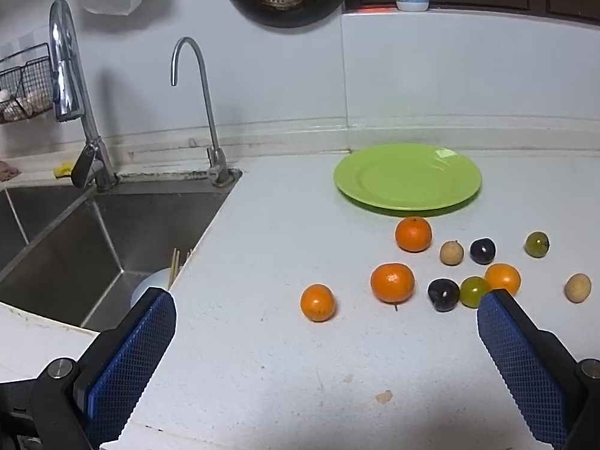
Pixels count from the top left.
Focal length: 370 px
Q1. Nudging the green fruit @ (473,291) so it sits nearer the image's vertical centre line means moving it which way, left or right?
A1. Left

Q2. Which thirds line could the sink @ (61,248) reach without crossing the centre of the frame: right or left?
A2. Left

